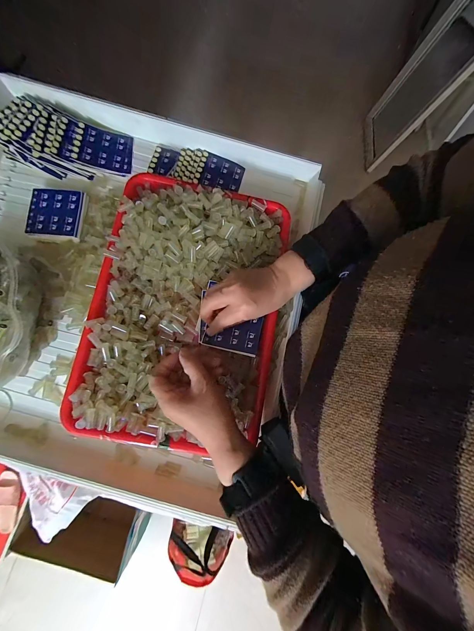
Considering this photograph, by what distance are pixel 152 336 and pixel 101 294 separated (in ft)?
0.306

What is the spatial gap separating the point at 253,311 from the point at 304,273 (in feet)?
0.280

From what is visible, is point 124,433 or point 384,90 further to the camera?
point 384,90

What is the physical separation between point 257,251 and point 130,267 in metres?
0.191

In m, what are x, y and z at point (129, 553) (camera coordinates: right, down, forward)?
(-0.393, 0.869, 0.917)

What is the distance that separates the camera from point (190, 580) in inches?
32.52

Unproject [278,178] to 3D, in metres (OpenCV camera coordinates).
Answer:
(0.077, -0.258, 0.472)

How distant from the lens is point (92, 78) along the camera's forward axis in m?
0.506

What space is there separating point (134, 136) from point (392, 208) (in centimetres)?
45.1

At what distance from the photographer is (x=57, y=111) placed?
1.397ft

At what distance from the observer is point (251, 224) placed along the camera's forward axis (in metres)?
0.400

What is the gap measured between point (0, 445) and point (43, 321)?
19.5cm

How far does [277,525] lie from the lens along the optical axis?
241mm

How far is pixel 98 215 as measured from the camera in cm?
40.1

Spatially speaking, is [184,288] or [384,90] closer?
[184,288]

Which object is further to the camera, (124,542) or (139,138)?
(124,542)

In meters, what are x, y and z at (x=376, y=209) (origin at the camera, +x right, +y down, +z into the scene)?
(0.167, -0.127, 0.301)

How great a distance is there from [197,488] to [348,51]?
1669 mm

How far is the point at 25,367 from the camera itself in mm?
380

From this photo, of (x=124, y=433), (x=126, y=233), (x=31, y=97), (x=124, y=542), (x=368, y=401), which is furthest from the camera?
(x=124, y=542)

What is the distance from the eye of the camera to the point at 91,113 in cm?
43.9

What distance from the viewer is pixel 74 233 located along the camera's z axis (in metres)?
0.401

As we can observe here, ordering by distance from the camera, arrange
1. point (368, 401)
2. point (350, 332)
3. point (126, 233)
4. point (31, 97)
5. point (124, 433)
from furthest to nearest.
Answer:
point (31, 97), point (126, 233), point (124, 433), point (350, 332), point (368, 401)
